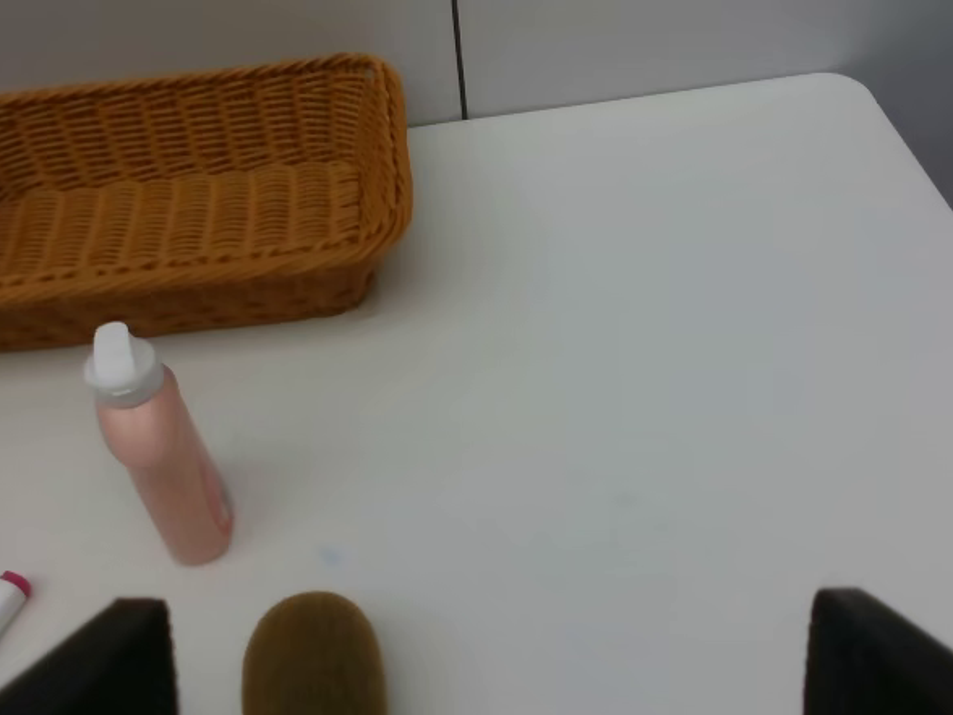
Prompt: Where is the kiwi near column 311, row 681 relative to my fingertips, in my own frame? Use millimetres. Leave out the unit. Count right and down and forward as positive.
Response: [-59, 164, 199]

Prompt: Which way to the orange-tan basket near column 156, row 294 from the tool tip, left or right?
Response: left

Prompt: How far forward of the tool tip is the orange-tan basket near column 156, row 294, along the tool axis? Use millimetres. Leave out the unit.
Response: 377

